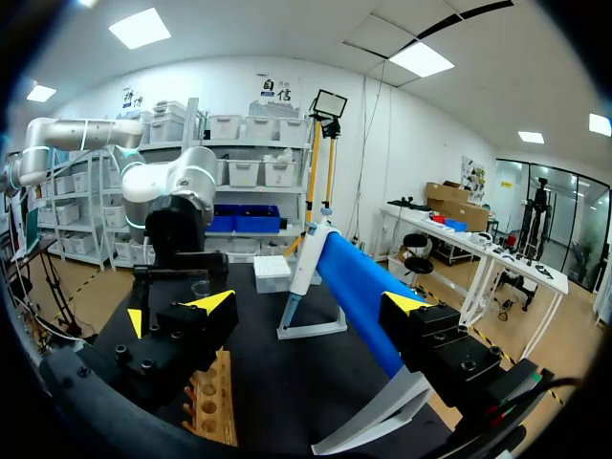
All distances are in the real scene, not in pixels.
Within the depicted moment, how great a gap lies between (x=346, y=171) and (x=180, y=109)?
82.65 inches

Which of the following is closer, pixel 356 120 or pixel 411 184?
pixel 356 120

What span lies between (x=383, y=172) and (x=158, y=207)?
2858 mm

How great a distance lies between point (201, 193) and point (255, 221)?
59.45 inches

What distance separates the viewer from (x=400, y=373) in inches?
4.27

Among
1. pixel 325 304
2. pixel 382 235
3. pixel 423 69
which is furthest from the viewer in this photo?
pixel 382 235

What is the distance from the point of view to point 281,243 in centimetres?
229.1

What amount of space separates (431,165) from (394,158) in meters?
0.875

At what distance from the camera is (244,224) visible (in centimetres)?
174.0

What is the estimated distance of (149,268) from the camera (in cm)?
19.2

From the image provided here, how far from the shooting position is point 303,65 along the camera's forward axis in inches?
78.56

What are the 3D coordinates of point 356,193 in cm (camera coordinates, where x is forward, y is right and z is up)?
(261.4, 60.9, 39.7)

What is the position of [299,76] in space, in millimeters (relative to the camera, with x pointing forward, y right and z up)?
(2027, -130, 1839)

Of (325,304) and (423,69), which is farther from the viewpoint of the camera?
(423,69)

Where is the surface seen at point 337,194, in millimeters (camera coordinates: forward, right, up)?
(2540, 341, 368)

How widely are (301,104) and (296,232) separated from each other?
60.55 inches

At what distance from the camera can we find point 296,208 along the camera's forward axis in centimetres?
242.3

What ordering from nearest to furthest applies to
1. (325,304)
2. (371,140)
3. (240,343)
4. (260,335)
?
(240,343) → (260,335) → (325,304) → (371,140)

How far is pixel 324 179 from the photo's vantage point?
7.904 ft

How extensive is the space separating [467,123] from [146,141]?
5.253 m

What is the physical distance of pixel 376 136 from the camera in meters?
2.503

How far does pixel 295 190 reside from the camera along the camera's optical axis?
1.840 meters

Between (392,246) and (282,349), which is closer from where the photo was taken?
(282,349)
